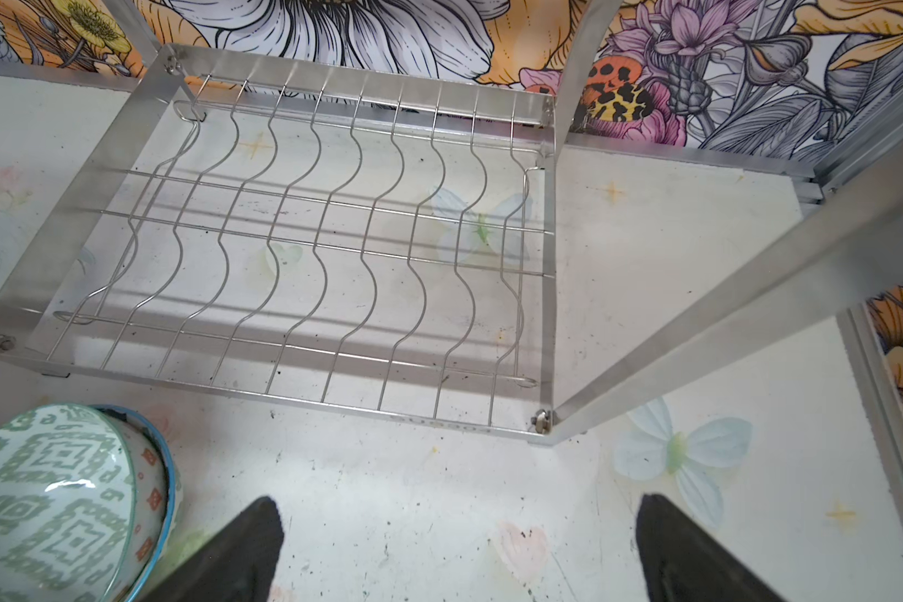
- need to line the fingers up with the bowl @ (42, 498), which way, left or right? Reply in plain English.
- Left!
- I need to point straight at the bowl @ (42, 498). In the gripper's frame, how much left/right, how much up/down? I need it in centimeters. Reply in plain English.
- Move 26.2 cm to the left and 11.8 cm down.
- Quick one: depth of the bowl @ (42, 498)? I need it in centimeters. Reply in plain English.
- 23.3 cm or so.
